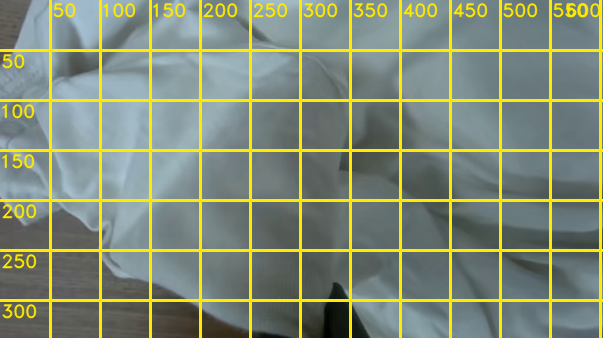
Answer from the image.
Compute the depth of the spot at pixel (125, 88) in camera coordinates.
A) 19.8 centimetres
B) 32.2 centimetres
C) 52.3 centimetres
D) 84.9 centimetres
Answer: A
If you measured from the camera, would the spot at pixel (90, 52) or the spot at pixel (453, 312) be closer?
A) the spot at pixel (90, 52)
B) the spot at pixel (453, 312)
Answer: A
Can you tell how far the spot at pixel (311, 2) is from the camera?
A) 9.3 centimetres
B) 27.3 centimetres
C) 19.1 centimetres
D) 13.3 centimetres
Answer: C
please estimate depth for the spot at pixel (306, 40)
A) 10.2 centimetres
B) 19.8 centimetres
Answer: B
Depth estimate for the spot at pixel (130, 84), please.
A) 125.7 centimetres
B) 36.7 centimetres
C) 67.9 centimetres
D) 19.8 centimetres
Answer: D
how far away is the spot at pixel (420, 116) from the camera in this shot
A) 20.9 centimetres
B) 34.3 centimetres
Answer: A
